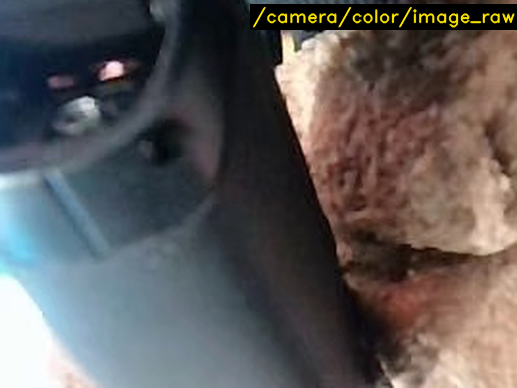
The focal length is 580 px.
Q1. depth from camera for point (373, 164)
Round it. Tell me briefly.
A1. The z-distance from the camera to point (373, 164) is 3 inches.

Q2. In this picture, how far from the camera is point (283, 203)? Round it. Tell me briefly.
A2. In camera coordinates, point (283, 203) has a depth of 3 inches.

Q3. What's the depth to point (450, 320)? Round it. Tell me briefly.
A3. The z-distance from the camera to point (450, 320) is 3 inches.

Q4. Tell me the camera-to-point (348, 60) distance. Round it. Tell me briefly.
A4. Looking through the camera, point (348, 60) is about 3 inches away.

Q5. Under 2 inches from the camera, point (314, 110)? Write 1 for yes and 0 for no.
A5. 0

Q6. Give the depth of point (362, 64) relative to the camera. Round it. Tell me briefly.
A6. Point (362, 64) appears at a camera distance of 3 inches.

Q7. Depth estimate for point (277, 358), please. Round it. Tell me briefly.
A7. The distance from the camera to point (277, 358) is 3 inches.

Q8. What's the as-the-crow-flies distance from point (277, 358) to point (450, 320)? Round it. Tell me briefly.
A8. Going straight from point (277, 358) to point (450, 320) covers 1 inch.

